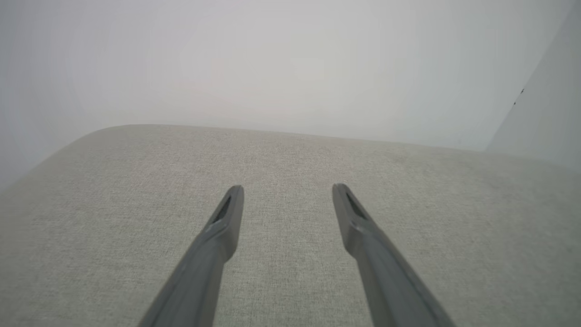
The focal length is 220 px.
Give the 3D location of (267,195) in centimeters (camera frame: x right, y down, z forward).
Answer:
(-2.5, 4.6, 26.9)

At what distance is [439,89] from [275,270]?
0.638 metres

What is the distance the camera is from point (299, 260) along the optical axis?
20.3 centimetres

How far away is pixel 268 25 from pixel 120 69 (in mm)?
364

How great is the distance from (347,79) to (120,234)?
54.0 cm

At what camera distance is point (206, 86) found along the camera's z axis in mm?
556

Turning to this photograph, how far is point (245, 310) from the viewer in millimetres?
168

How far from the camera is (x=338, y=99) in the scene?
23.26 inches

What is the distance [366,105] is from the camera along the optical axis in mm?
604

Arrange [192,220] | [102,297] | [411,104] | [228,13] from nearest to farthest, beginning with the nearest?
[102,297]
[192,220]
[228,13]
[411,104]

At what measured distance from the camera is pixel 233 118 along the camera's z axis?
0.602 metres

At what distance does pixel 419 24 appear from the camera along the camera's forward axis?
1.642 ft

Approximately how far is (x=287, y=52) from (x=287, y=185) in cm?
36.4

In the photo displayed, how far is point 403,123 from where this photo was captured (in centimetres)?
64.0

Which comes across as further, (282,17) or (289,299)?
(282,17)

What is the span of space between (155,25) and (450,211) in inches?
24.82

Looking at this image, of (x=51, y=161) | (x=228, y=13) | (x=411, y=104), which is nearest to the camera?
(x=51, y=161)

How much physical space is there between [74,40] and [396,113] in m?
0.805

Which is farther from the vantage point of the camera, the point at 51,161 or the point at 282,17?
the point at 282,17

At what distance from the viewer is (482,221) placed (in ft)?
0.857

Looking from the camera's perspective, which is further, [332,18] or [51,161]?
[332,18]

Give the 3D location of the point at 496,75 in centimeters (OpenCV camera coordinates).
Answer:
(55.8, -21.6, 57.7)

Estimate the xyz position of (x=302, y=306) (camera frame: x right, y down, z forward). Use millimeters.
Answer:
(12, 116, 172)
